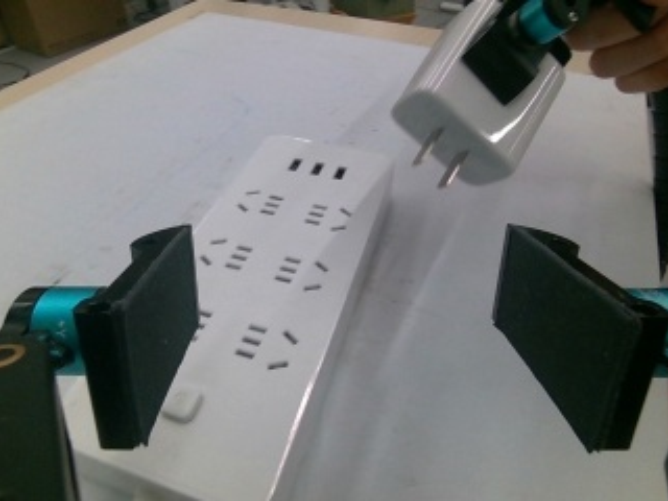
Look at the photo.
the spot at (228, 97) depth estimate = 40.4 centimetres
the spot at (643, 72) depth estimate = 21.5 centimetres
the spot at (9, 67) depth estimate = 210.7 centimetres
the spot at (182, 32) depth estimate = 52.7 centimetres
